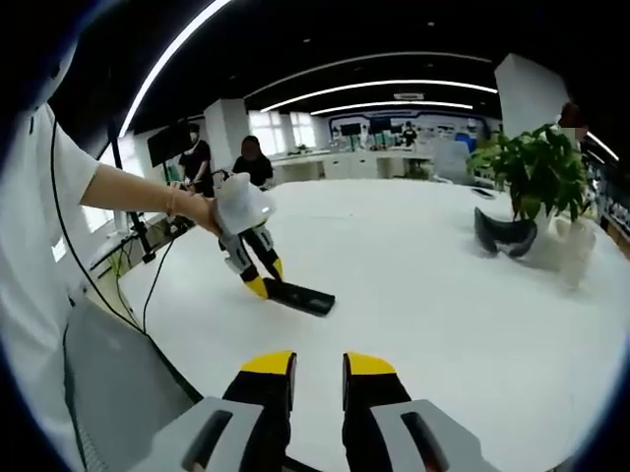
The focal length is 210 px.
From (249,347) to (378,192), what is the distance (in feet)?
2.545

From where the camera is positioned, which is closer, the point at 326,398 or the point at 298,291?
the point at 326,398

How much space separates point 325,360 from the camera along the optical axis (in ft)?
0.767

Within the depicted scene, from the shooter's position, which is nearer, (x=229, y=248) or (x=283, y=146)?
(x=229, y=248)

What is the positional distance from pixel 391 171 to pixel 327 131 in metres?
2.670

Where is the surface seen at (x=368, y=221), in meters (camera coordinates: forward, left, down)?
(0.573, -0.149, -0.082)

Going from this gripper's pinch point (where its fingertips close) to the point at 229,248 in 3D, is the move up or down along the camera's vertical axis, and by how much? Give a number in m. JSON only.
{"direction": "up", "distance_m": 0.059}

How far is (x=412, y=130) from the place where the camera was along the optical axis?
12.832ft

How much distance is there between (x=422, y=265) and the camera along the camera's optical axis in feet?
1.199

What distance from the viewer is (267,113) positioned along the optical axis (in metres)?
4.054

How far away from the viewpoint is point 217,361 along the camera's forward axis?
243mm

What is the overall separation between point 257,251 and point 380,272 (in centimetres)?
22.5

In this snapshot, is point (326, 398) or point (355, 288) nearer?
point (326, 398)

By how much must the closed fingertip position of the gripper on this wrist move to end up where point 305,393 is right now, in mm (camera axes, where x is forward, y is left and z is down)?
(68, 23, 108)

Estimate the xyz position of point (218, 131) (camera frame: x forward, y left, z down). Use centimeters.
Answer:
(288.4, 170.6, -208.3)

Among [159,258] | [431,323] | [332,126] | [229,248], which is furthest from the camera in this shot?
[332,126]

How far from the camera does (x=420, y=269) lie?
0.354 metres

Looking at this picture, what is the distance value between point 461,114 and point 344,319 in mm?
5675

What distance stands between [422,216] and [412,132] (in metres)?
4.735

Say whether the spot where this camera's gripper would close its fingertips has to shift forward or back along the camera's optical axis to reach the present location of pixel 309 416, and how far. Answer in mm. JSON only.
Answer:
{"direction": "forward", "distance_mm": 41}

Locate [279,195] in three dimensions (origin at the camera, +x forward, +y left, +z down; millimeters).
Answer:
(1044, 193, -289)

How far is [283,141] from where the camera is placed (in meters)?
4.549

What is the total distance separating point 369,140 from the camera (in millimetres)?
4302

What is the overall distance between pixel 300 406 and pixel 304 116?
5.666 metres

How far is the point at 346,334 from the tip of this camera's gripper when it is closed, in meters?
0.152

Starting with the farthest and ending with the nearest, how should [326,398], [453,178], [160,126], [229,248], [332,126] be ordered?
[332,126] → [160,126] → [453,178] → [229,248] → [326,398]

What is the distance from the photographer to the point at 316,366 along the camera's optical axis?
0.748 feet
